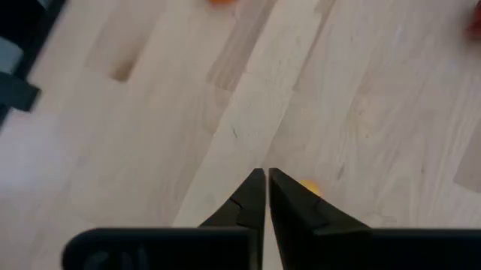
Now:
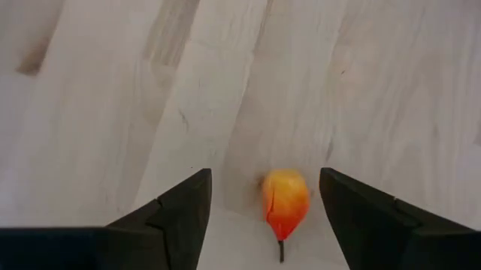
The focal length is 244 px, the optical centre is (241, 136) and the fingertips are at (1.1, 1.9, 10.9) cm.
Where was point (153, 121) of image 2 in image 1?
[210, 133]
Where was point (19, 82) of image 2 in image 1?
[109, 85]
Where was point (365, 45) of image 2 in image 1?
[379, 96]
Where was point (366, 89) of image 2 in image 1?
[375, 131]
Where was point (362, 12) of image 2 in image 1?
[380, 70]
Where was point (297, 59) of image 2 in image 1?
[326, 99]
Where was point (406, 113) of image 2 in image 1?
[402, 153]
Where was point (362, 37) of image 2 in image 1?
[377, 90]
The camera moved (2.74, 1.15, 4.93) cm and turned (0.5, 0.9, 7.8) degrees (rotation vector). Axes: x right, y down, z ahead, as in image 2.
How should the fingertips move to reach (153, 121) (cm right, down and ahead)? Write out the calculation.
Same point in image 1: (210, 133)
Lens distortion: small
Corrected for the turn = (210, 133) rotated by (-0.5, -0.9, -7.8) degrees = (206, 140)
Disparity in x = 206 − 153 = 53 px
Pixels from centre = 206 − 241 = -35 px
Depth = (focal length × move right − pixels from centre × move ahead) ÷ disparity = (244 × 2.74 − (-35) × 4.93) ÷ 53 = (668.56 − (-172.55)) ÷ 53 = 841.11 ÷ 53 = 15.9 cm
Right of the camera = (x − centre x) × depth ÷ focal length = (153 − 241) × 15.9 ÷ 244 = -5.7 cm
Down from the camera = (y − centre y) × depth ÷ focal length = (121 − 136) × 15.9 ÷ 244 = -1.0 cm
Offset = (right, down, depth) − fingertips = (-5.7, -1.0, 15.9) − (1.1, 1.9, 10.9) = (-6.8, -2.9, 5.0) cm
Between the fingers? no
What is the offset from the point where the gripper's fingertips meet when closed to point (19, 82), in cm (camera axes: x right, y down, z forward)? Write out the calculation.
Same point in image 1: (109, 85)
Lens distortion: small
Corrected for the turn = (109, 85) rotated by (-0.5, -0.9, -7.8) degrees = (99, 106)
Disparity in x = 99 − 19 = 80 px
Pixels from centre = 99 − 241 = -142 px
Depth = (focal length × move right − pixels from centre × move ahead) ÷ disparity = (244 × 2.74 − (-142) × 4.93) ÷ 80 = (668.56 − (-700.06)) ÷ 80 = 1368.62 ÷ 80 = 17.1 cm
Right of the camera ≈ -15.8 cm
Down from the camera ≈ -3.8 cm
Offset = (right, down, depth) − fingertips = (-15.8, -3.8, 17.1) − (1.1, 1.9, 10.9) = (-16.9, -5.7, 6.2) cm
Between the fingers? no
